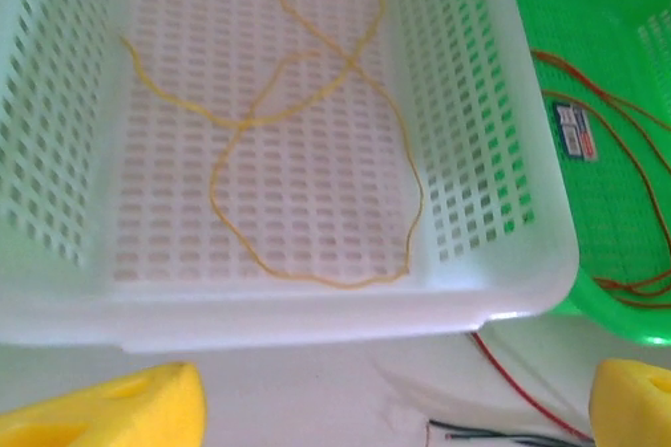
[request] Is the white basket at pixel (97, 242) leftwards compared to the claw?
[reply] yes
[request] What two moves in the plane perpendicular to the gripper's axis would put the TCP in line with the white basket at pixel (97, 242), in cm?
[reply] Go 16 cm left and 7 cm down.
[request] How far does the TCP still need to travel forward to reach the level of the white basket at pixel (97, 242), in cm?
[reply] 16 cm along the approach axis.
